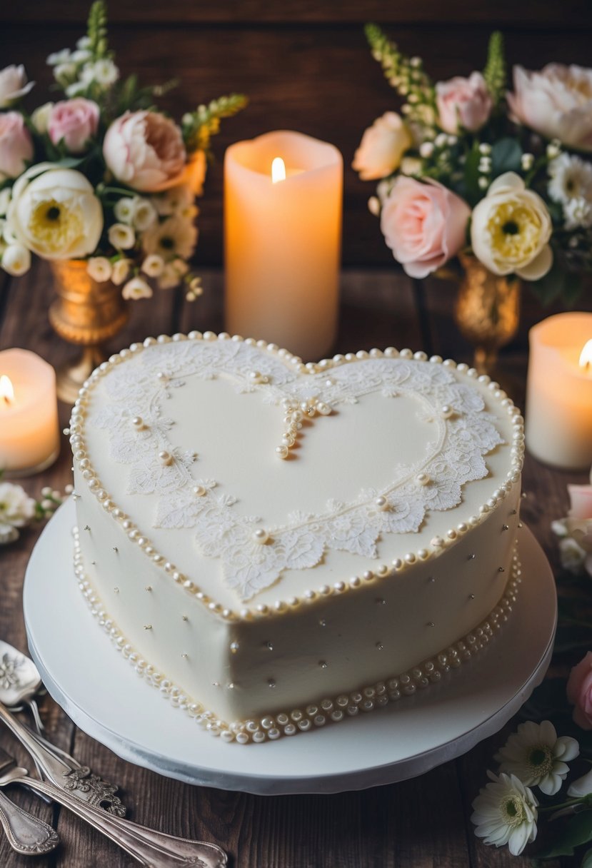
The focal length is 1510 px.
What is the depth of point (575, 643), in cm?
90.1
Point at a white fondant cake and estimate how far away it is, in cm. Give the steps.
Pixel: (293, 523)
Edge pixels: (77, 510), (515, 537)
Apparent size = sqrt((515 - 77)^2 + (537 - 510)^2) = 439 px
Actual size: about 23.4 cm
Distance from the camera = focal length * actual size / apparent size = 1510 * 23.4 / 439 = 80.5 cm
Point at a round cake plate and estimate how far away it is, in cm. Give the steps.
Pixel: (297, 756)
Edge pixels: (45, 678), (514, 708)
Apparent size = sqrt((514 - 45)^2 + (708 - 678)^2) = 470 px
Actual size: about 24.8 cm
Distance from the camera = focal length * actual size / apparent size = 1510 * 24.8 / 470 = 79.7 cm
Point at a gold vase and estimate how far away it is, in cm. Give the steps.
Pixel: (83, 320)
Edge pixels: (72, 402), (86, 263)
Apparent size = sqrt((86 - 72)^2 + (402 - 263)^2) = 140 px
Actual size: about 10.0 cm
Distance from the camera = focal length * actual size / apparent size = 1510 * 10.0 / 140 = 107.9 cm
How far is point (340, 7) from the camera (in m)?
1.143
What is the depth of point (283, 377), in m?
0.887
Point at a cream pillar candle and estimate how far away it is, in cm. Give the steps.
Pixel: (283, 240)
Edge pixels: (281, 131), (286, 348)
Apparent size = sqrt((286 - 281)^2 + (348 - 131)^2) = 217 px
Actual size: about 15.8 cm
Distance from the camera = focal length * actual size / apparent size = 1510 * 15.8 / 217 = 109.9 cm
